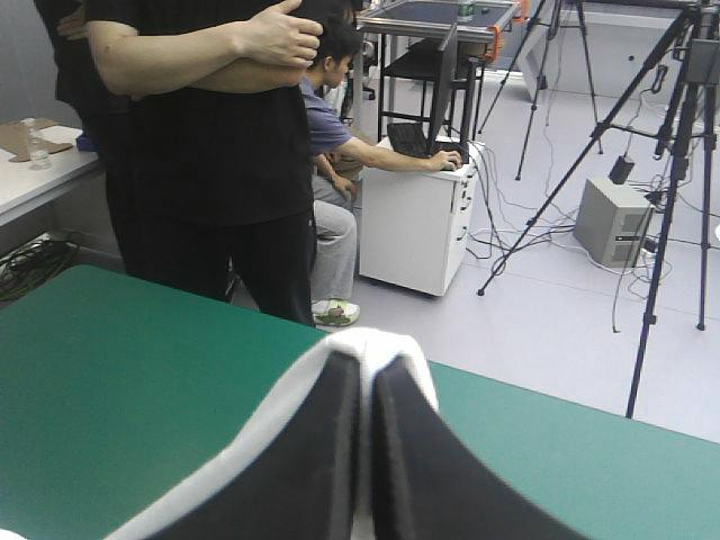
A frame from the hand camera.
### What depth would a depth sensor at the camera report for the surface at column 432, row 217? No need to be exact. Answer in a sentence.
The depth is 2.20m.

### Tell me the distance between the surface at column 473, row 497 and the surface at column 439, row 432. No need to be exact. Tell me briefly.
Estimated: 0.02m.

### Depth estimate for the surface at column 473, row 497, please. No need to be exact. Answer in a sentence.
Its depth is about 0.07m.

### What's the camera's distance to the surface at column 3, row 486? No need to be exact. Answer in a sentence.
It's about 0.68m away.

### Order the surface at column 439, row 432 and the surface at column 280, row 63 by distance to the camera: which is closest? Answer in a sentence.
The surface at column 439, row 432 is the nearer one.

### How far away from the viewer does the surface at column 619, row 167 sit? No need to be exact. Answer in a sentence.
That's 1.85m.

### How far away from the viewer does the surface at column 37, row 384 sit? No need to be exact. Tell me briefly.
Estimated at 0.83m.

